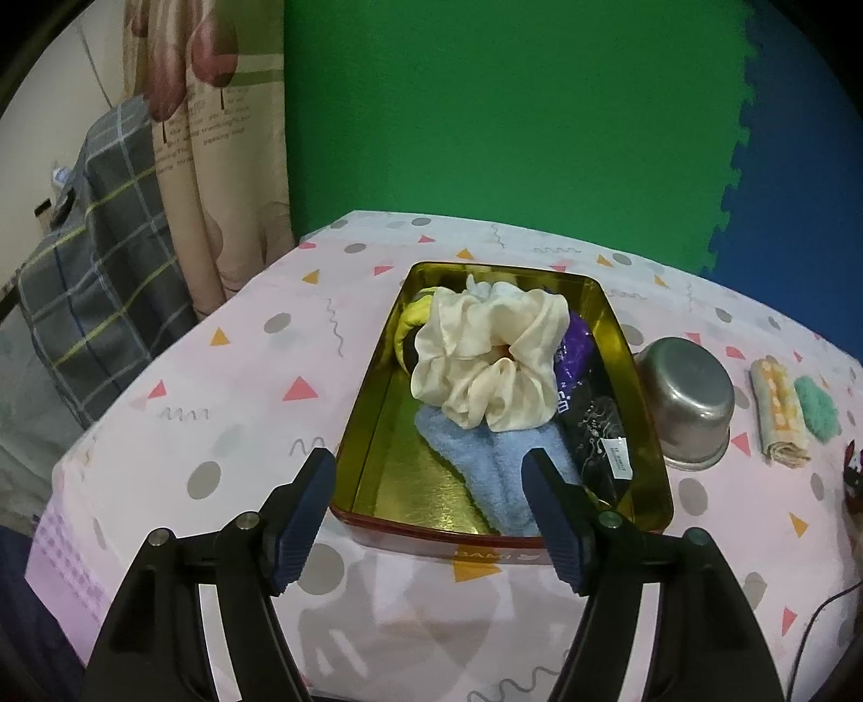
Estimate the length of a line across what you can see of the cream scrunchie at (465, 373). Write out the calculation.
True size ≈ 7.7 cm
Opposite edges: (415, 344), (552, 364)
Size in pixels = √((552 − 415)² + (364 − 344)²) = 138 px
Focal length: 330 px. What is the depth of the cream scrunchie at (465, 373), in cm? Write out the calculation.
Depth = focal length × true size / size in pixels = 330 × 7.7 / 138 = 18.4 cm
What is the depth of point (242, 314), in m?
0.333
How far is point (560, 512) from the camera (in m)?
0.078
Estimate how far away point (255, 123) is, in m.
0.354
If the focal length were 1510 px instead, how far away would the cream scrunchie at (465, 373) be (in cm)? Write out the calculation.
Depth = focal length × true size / size in pixels = 1510 × 7.7 / 138 = 84.3 cm
